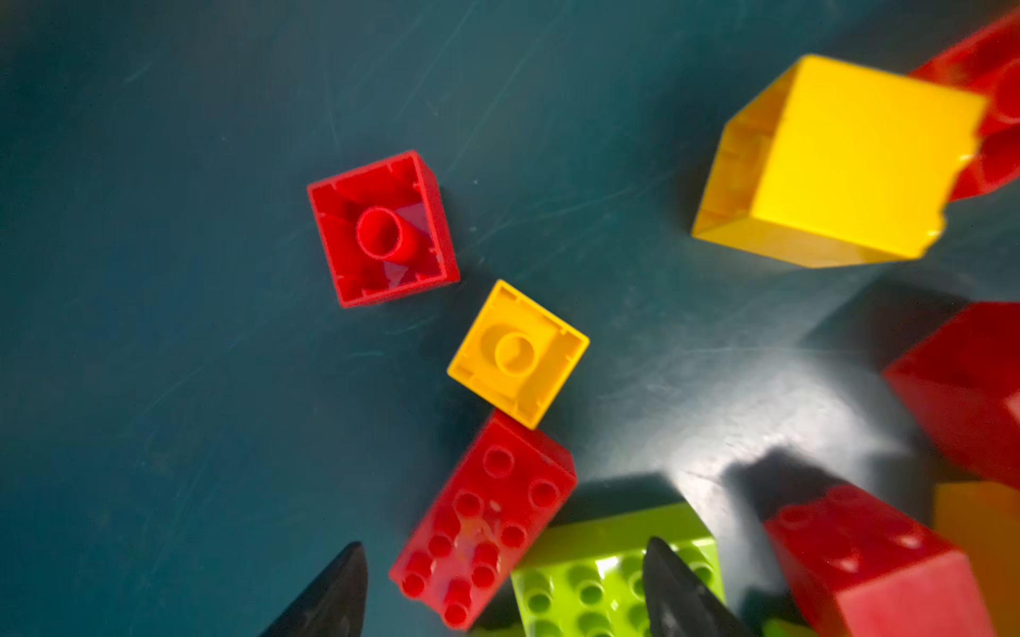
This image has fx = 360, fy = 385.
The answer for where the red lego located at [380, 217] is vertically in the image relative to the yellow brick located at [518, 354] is up.
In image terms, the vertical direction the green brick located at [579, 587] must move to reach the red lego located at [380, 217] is up.
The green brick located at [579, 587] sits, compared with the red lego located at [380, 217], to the right in the photo.
